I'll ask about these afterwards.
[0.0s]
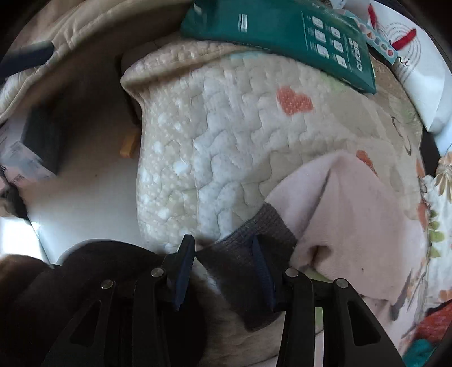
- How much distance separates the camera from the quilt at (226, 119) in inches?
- I'd estimate 6.0 inches.
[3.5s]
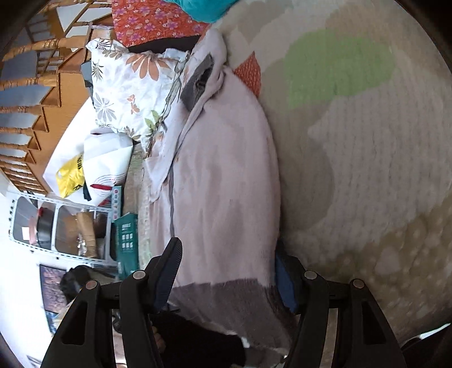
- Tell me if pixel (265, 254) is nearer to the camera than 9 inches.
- yes
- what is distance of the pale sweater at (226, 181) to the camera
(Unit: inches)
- It's about 6.0 inches away.
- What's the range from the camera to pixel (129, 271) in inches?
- About 25.3 inches from the camera.
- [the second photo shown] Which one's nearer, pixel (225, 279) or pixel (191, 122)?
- Pixel (225, 279) is nearer the lens.
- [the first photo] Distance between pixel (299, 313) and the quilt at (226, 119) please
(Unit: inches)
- That's roughly 6.2 inches.
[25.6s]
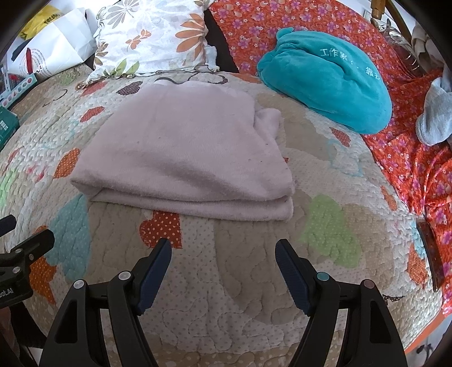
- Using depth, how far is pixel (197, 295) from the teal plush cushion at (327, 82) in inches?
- Roughly 16.8 inches.
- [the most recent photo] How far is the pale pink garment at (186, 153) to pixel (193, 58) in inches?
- About 16.3 inches, straight-line.
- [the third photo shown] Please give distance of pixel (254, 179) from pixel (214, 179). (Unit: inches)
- My estimate is 1.3 inches.
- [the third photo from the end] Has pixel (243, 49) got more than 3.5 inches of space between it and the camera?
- yes
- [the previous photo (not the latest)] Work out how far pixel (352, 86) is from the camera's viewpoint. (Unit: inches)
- I'd say 2.4 inches.
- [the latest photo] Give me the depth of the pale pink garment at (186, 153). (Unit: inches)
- Around 5.6 inches.
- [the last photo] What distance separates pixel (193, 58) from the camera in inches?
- 14.6 inches or so.
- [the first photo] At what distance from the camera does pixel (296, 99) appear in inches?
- 6.3 inches from the camera.
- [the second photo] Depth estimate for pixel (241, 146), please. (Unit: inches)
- Roughly 5.5 inches from the viewpoint.
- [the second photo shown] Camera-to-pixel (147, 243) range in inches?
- The depth is 20.7 inches.
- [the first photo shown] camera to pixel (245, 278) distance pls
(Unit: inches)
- 4.4 inches or so.
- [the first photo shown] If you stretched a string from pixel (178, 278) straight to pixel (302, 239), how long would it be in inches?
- About 3.4 inches, straight-line.
